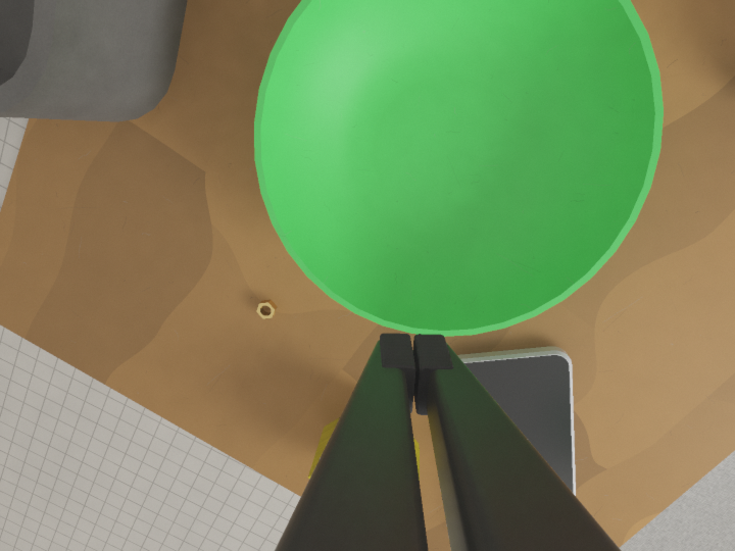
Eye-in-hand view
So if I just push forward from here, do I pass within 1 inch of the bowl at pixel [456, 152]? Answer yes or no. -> no
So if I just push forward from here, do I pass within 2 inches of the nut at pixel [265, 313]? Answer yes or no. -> no
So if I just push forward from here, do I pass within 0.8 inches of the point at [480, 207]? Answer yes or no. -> no
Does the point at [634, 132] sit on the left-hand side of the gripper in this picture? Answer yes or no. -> no
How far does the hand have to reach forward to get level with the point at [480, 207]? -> That'd be 11 centimeters.
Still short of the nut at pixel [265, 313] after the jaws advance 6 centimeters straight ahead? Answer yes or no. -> yes
